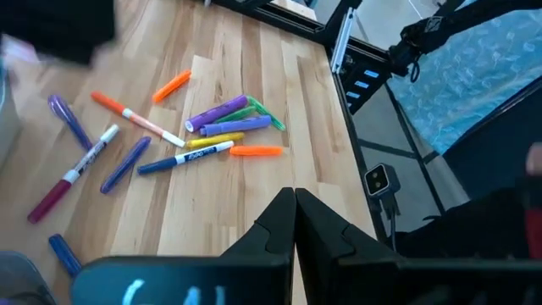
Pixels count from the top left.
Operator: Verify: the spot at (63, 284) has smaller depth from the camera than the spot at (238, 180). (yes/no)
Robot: Yes.
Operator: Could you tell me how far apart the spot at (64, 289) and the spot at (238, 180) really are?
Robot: Looks like 214 mm.
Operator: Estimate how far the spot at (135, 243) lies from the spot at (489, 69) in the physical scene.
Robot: Around 2511 mm, point to point.
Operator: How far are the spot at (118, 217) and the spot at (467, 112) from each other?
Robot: Somewhere around 2479 mm.
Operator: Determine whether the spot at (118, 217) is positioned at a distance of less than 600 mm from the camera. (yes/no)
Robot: Yes.
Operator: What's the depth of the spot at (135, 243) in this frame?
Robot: Estimated at 287 mm.
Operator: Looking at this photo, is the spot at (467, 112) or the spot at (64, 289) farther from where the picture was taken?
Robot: That's the spot at (467, 112).
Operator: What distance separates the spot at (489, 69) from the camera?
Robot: Its depth is about 1971 mm.
